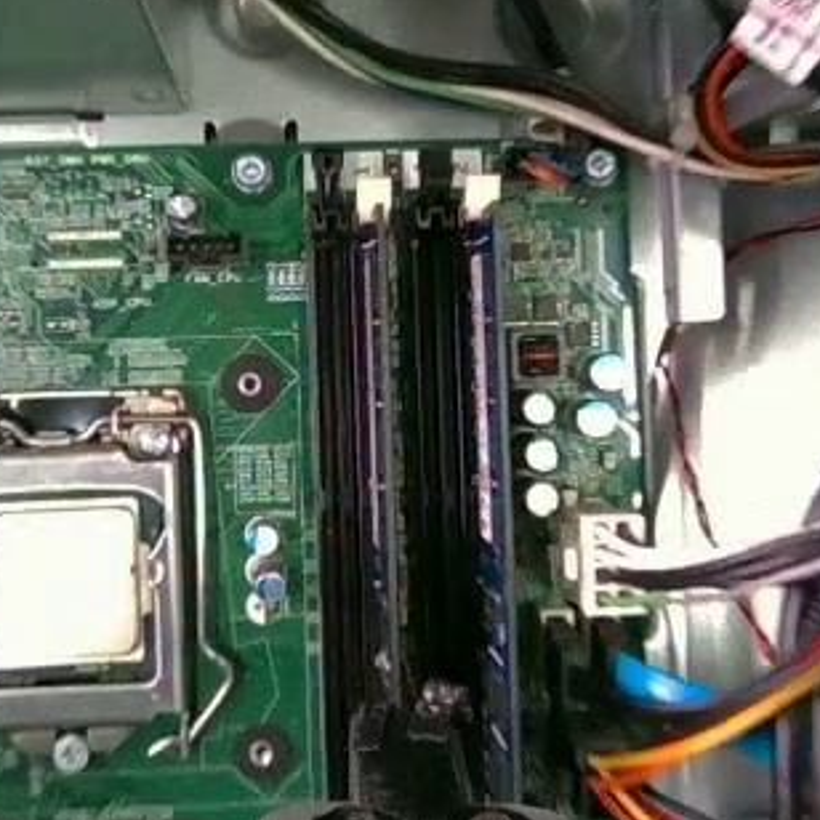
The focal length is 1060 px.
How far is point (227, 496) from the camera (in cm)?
21.6
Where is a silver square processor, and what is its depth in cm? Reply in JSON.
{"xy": [62, 603], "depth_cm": 20.8}
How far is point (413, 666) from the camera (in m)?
0.209
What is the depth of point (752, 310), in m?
0.238
